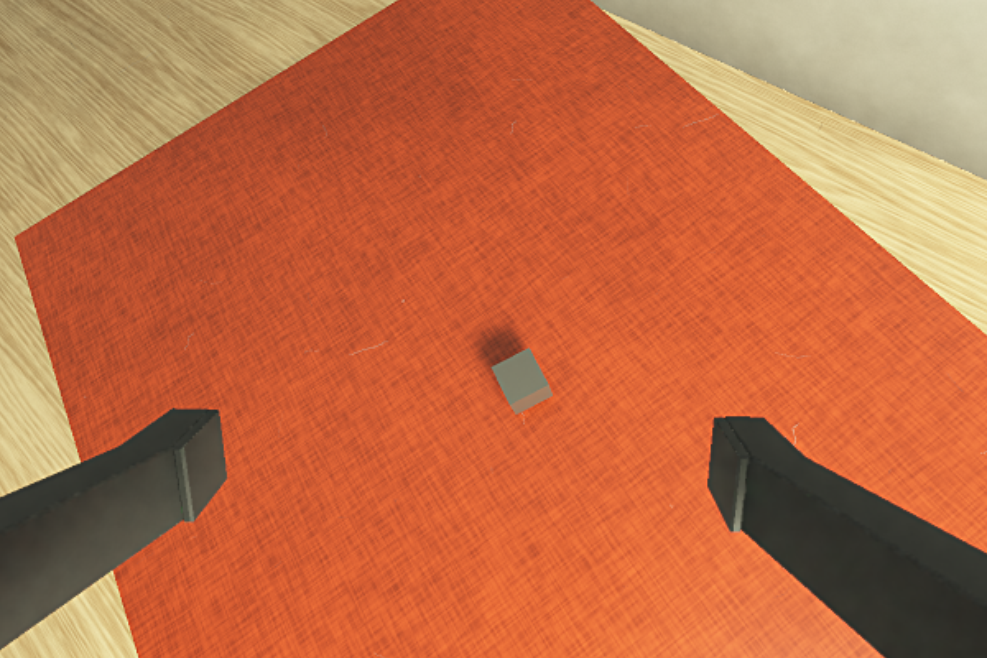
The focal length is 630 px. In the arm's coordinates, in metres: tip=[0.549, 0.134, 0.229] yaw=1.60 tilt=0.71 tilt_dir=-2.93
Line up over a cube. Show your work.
Cube: at (522, 380)
Going straight down, the gripper lands at: (555, 518)
Offset right in the picture ≈ -0.013 m
Offset up in the picture ≈ 0.065 m
Picture right, in the arm's axes = (cos(yaw), sin(yaw)) = (cos(1.60), sin(1.60)) = (-0.029, 1.000)
Picture up, in the arm's axes = (-sin(yaw), cos(yaw)) = (-1.000, -0.029)
Move = offset right × picture right + offset up × picture up = -0.013 × (-0.029, 1.000) + 0.065 × (-1.000, -0.029) = (-0.065, -0.015) m
Target = tip + move = (0.549, 0.134) + (-0.065, -0.015) = (0.484, 0.119) m
Length of the move = √((-0.065)² + (-0.015)²) = 0.067 m
Lined up to begin with (within 0.02 m)? 0.067 ≥ 0.02, so no
